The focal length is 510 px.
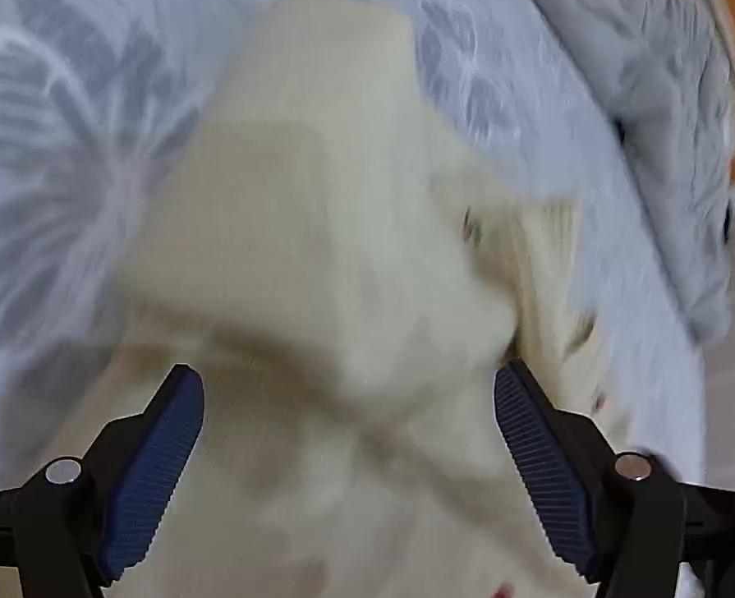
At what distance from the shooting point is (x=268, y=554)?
159 mm

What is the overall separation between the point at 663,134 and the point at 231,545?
954 mm

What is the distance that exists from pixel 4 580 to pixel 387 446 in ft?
0.514

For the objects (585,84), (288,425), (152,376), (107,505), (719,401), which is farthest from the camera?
(719,401)

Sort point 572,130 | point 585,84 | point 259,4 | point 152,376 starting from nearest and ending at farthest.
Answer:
point 152,376, point 259,4, point 572,130, point 585,84

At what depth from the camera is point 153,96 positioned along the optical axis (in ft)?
0.524

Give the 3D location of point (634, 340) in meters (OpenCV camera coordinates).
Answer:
(0.354, 0.064, 0.608)

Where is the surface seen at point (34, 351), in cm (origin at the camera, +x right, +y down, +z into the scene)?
(-9.1, 1.8, 11.8)

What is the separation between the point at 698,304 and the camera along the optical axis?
1043 millimetres

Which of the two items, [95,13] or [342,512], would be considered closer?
[95,13]

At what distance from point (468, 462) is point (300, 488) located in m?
0.106

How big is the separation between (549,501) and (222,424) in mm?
105

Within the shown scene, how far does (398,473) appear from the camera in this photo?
0.702ft

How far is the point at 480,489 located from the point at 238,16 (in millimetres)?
262

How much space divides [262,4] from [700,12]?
1552 mm

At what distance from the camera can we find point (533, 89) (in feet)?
1.651

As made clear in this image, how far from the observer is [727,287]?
1.106 meters

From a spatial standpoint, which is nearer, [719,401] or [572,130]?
[572,130]

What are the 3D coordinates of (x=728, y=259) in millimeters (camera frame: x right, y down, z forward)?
(1696, -125, 1931)

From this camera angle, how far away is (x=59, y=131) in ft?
0.430

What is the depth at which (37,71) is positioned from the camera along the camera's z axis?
0.125 metres

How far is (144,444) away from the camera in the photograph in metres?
0.081
